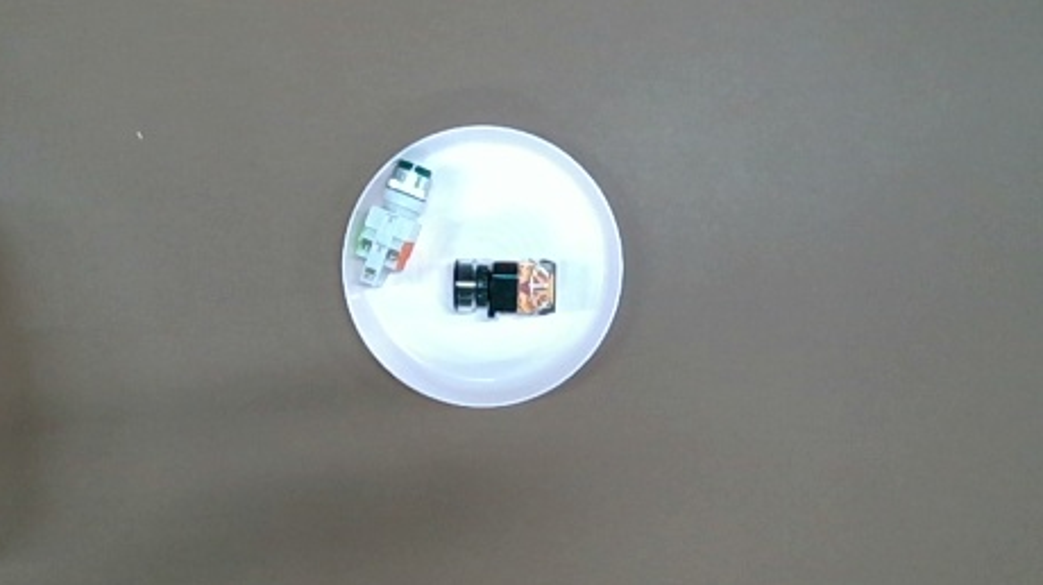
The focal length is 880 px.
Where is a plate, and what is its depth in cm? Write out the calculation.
Location: (513, 198)
Endpoints: (356, 329), (606, 204)
Apparent size = √((606 - 356)² + (329 - 204)²) = 280 px
Actual size ≈ 18.4 cm
Depth = focal length × actual size / apparent size = 880 × 18.4 / 280 = 57.8 cm
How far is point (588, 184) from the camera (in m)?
0.571
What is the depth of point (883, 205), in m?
0.576
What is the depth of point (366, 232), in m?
0.556
